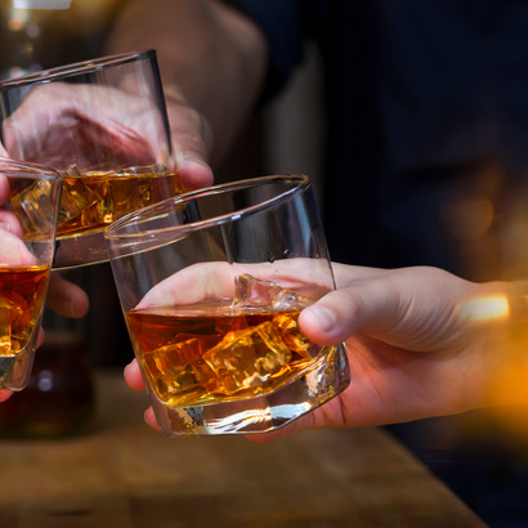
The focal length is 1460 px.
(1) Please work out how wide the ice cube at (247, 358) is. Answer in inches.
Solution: 1.2 inches.
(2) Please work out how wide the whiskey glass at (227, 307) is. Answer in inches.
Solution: 3.2 inches.
